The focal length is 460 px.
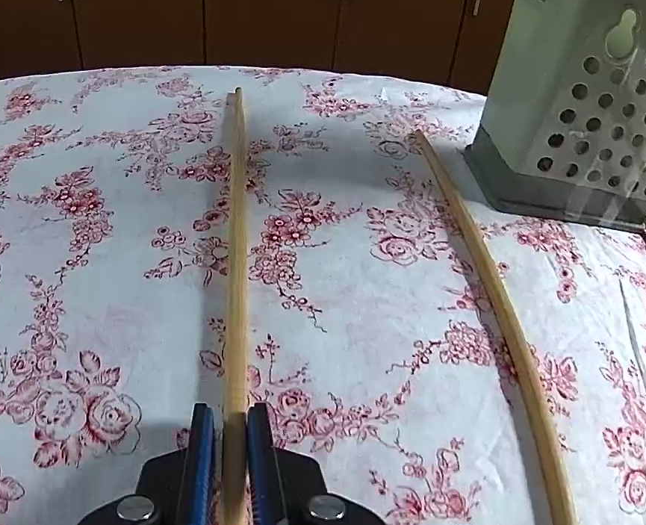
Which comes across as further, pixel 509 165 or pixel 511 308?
pixel 509 165

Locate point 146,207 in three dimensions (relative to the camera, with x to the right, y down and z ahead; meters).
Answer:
(-0.073, -0.024, 0.182)

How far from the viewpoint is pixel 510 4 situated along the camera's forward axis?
1165 mm

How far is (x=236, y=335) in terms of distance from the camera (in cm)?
14.2

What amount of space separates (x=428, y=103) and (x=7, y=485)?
30.5cm

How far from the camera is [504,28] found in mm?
1222

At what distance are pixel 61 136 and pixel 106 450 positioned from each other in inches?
7.05

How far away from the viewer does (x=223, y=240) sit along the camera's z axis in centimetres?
17.5

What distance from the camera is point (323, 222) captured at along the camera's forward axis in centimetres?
19.1

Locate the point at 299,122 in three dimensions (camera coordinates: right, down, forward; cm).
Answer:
(-1.1, -7.7, 24.4)

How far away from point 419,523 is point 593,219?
7.93 inches

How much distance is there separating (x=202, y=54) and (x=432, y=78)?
0.700 metres

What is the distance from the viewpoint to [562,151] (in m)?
0.201

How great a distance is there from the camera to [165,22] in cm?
112.1

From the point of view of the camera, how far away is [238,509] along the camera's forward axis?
10.3cm

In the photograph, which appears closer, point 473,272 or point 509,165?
point 473,272

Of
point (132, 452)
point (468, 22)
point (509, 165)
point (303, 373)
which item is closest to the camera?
point (132, 452)

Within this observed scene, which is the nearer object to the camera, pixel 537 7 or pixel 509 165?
pixel 537 7

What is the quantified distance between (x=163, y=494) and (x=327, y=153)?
0.602 ft

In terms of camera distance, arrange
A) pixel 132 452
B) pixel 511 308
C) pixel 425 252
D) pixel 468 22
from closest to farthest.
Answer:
1. pixel 132 452
2. pixel 511 308
3. pixel 425 252
4. pixel 468 22

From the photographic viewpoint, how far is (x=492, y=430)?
0.136 metres

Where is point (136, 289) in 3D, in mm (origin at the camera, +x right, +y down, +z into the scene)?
(-65, 9, 151)

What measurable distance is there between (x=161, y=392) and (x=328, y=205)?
0.108 meters
